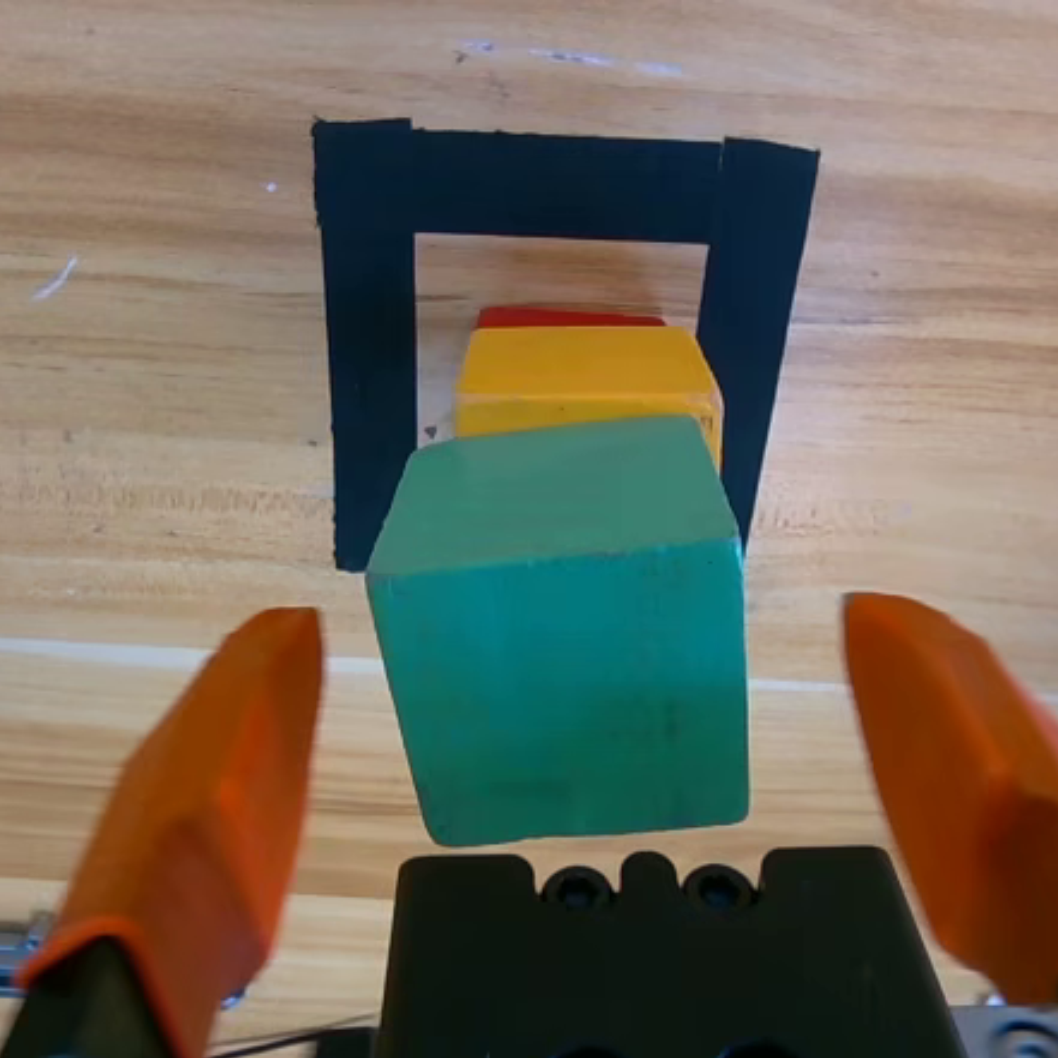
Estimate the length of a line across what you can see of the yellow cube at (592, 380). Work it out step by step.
True span ~ 4.0 cm
Edges: (463, 366), (719, 394)
Span in pixels = sqrt((719 - 463)**2 + (394 - 366)**2) = 258 px
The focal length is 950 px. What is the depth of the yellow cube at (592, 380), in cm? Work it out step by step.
Depth = focal length * true span / span in pixels = 950 * 4.0 / 258 = 14.7 cm
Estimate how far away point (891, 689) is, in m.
0.125
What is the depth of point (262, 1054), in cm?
33.9
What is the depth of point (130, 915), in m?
0.083
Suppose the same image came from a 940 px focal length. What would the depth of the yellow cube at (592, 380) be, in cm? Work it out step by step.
Depth = focal length * true span / span in pixels = 940 * 4.0 / 258 = 14.6 cm
